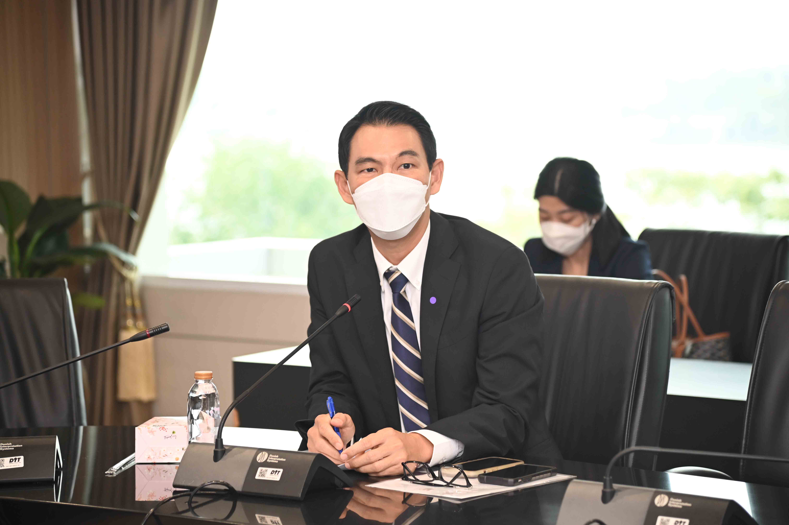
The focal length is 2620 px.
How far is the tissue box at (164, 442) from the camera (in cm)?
457.1
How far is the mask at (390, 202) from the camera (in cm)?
465.0
